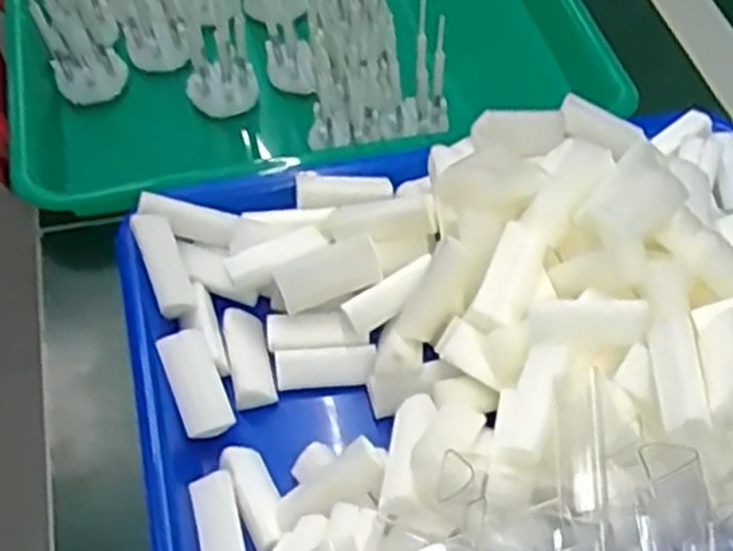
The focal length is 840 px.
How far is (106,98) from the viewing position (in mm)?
508

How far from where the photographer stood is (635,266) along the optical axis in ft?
1.086

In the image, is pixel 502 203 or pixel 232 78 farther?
pixel 232 78

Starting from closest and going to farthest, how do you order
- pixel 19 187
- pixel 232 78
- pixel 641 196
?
pixel 641 196
pixel 19 187
pixel 232 78

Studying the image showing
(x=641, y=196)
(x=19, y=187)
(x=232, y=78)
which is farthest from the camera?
(x=232, y=78)

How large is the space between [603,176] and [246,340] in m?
0.175

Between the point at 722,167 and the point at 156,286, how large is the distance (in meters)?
0.287

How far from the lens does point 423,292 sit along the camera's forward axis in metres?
0.368

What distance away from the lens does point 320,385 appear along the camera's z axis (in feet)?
1.240

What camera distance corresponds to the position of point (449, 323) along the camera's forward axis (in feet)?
1.202

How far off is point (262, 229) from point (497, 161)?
112mm

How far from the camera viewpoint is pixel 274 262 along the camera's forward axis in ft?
1.253

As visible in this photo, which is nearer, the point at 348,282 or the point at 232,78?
the point at 348,282

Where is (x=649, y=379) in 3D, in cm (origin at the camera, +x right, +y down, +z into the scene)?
(10.9, 4.0, 31.2)

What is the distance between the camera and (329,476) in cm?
32.4

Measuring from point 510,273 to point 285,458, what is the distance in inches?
5.07

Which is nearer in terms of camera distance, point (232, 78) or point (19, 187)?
point (19, 187)

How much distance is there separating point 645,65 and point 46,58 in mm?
425

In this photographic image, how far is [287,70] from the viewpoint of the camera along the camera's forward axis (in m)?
0.505

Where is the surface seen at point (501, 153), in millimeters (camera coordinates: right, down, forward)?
(63, -53, 392)

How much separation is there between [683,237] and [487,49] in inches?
14.76

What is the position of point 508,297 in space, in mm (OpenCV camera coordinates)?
(61, 10, 352)

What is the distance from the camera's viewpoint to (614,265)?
13.25 inches
